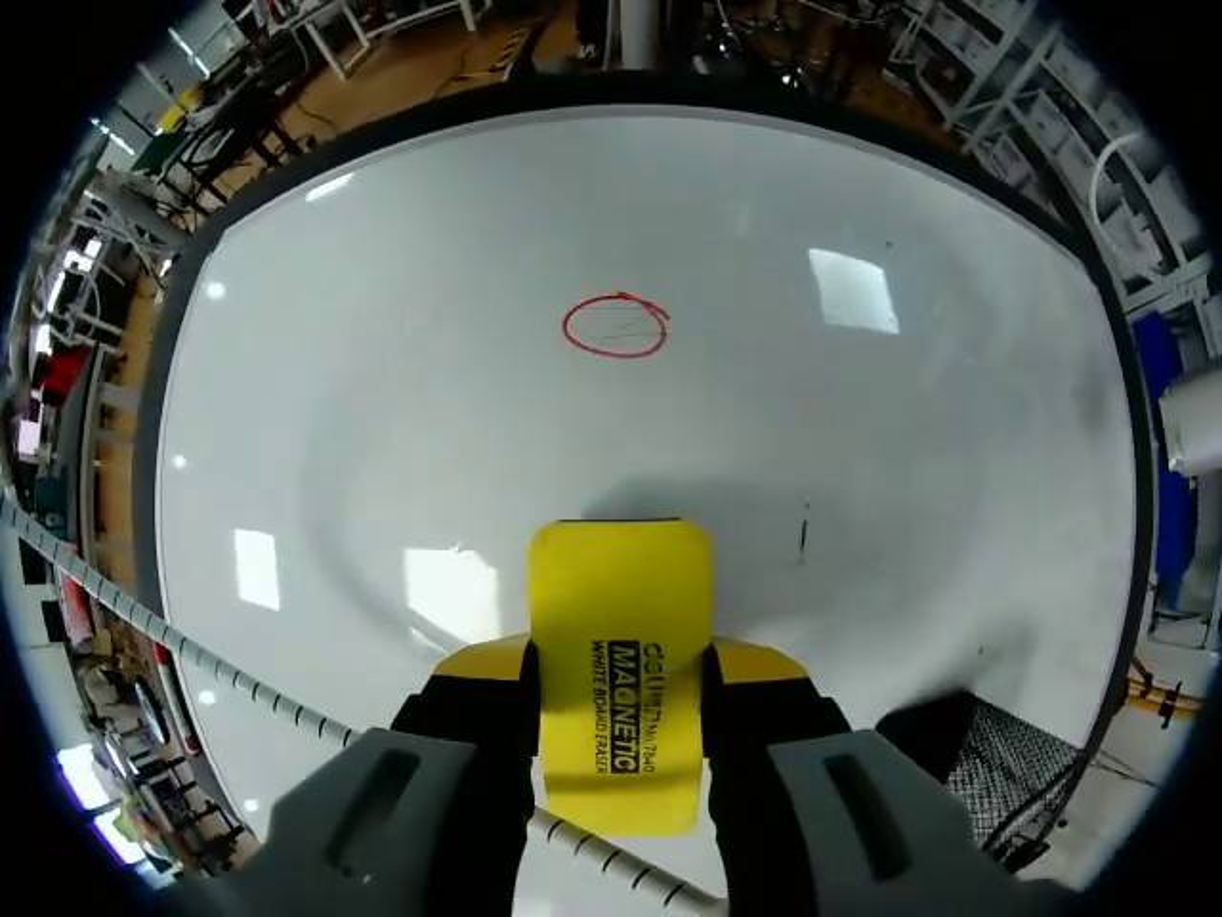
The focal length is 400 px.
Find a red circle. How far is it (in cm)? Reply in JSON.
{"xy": [615, 325], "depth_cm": 15.1}
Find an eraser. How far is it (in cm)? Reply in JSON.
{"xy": [615, 595], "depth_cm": 9.7}
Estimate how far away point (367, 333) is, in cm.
15.6
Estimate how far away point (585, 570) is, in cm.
9.8
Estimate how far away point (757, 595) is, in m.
0.140
